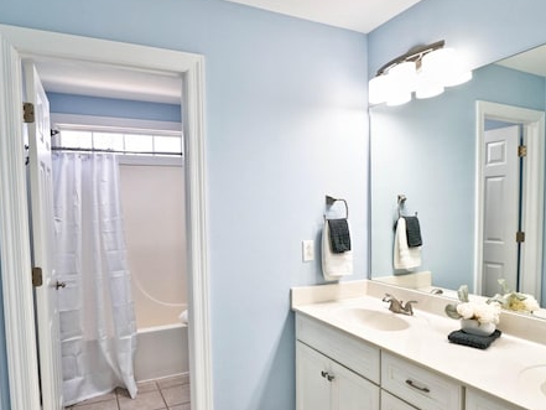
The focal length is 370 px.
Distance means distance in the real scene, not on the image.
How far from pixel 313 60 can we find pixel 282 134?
1.58ft

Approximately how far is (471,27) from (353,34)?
0.72 metres

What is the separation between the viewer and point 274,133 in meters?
2.08

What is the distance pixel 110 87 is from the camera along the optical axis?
9.87 feet

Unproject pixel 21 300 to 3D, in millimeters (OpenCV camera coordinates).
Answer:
(-1063, 405, 1551)

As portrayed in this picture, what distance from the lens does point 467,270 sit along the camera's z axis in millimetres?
1841

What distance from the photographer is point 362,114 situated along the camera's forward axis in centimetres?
236

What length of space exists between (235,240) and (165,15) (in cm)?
115

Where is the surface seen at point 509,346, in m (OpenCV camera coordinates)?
(0.92, 0.55, 1.43)

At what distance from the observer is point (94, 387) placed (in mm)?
2732

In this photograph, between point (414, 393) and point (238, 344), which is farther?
point (238, 344)

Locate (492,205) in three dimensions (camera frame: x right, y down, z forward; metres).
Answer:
(1.00, 0.00, 1.72)

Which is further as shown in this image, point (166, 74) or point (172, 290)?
point (172, 290)

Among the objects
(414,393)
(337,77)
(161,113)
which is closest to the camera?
(414,393)

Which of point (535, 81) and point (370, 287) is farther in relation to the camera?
point (370, 287)

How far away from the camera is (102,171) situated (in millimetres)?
2975

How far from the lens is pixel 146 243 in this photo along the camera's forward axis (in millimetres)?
3637

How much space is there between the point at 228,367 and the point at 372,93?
1770 millimetres

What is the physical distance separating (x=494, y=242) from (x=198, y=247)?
140 centimetres

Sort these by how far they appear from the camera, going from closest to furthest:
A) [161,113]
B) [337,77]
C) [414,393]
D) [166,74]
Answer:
[414,393] → [166,74] → [337,77] → [161,113]

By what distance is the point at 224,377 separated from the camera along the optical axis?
1960 millimetres

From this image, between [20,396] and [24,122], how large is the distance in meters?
1.19

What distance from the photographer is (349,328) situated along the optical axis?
5.49ft
